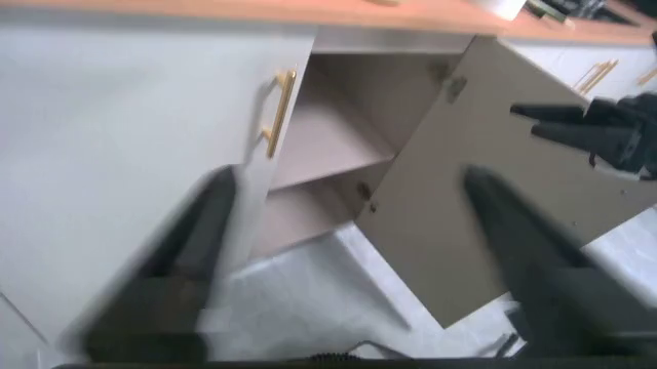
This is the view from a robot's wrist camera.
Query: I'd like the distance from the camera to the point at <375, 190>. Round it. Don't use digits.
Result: ninety-eight centimetres
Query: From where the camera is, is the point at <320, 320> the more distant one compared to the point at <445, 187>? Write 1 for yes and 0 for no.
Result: 1
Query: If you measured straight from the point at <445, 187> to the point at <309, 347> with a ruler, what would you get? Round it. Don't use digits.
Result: fifty-seven centimetres
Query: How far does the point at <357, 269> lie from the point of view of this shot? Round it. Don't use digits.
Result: one hundred fourteen centimetres
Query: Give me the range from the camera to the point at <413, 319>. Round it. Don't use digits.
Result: one hundred thirteen centimetres
